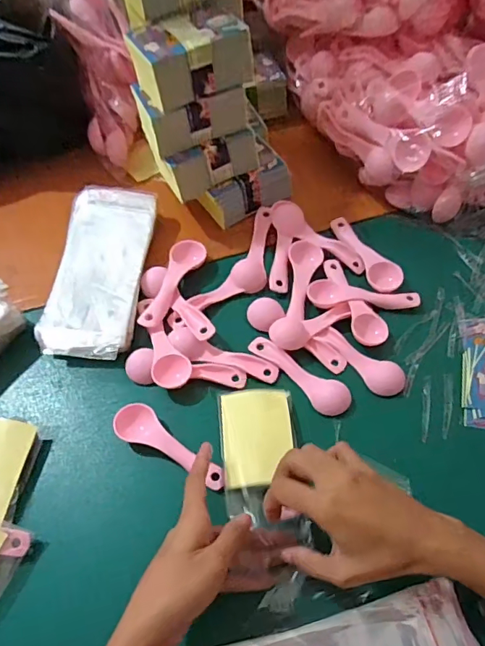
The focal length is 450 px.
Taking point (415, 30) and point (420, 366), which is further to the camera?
point (415, 30)

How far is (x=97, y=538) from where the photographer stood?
0.365 metres

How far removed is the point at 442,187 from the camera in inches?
20.43

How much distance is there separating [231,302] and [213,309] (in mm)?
19

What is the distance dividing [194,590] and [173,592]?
0.52 inches

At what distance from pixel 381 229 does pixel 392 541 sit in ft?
1.169

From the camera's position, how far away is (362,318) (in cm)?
44.9

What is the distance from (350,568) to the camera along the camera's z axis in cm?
26.2

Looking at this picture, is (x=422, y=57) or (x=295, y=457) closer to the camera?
(x=295, y=457)

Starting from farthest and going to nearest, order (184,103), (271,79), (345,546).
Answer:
1. (271,79)
2. (184,103)
3. (345,546)

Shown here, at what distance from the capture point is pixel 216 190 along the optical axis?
52.9cm

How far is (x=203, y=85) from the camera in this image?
47.0 cm

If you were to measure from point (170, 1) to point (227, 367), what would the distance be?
1.022ft

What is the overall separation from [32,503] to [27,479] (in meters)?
0.021

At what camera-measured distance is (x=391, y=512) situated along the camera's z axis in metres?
0.275

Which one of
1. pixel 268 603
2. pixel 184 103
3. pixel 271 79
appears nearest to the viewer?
pixel 268 603

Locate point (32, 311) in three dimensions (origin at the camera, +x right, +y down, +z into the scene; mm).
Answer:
(-207, -1, 488)

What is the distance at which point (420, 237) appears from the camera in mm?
519

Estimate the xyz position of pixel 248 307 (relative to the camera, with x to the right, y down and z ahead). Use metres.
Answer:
(0.008, -0.007, 0.472)

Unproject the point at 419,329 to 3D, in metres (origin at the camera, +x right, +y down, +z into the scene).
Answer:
(0.179, 0.012, 0.454)

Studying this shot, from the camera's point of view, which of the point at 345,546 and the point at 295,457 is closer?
the point at 345,546

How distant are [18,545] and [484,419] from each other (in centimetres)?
41.1

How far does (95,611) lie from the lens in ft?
1.109
